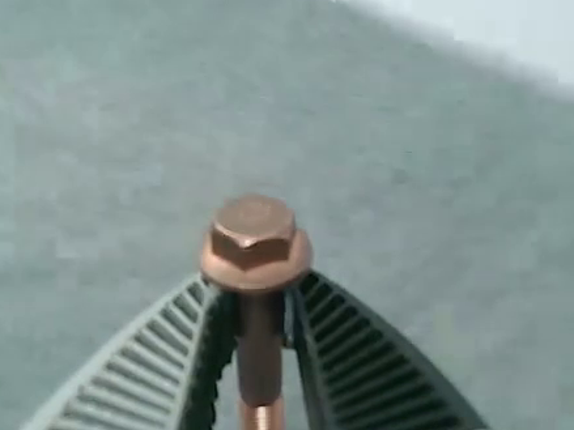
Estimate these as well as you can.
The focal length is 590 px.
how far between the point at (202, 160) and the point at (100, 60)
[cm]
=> 10.7 centimetres
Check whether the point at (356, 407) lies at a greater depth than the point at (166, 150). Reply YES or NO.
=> NO
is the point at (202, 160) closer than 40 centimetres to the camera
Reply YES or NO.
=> YES
